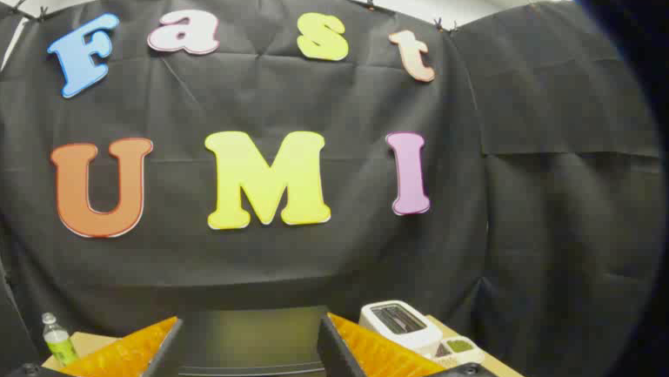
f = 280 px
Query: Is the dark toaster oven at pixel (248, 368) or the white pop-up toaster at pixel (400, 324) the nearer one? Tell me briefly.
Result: The closer one is the dark toaster oven.
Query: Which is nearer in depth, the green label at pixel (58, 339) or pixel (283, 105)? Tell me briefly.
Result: The nearer one is the green label at pixel (58, 339).
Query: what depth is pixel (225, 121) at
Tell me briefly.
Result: 75.9 cm, roughly.
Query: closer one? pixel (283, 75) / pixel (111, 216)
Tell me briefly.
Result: Pixel (111, 216) is nearer the lens.
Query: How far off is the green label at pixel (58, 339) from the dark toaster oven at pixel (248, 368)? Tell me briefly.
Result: 40.5 cm
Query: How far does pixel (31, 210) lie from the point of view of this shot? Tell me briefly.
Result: I'd estimate 44.9 cm.
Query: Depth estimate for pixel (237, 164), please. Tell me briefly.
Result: That's 74.9 cm.
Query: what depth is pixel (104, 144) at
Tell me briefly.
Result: 59.0 cm, roughly.
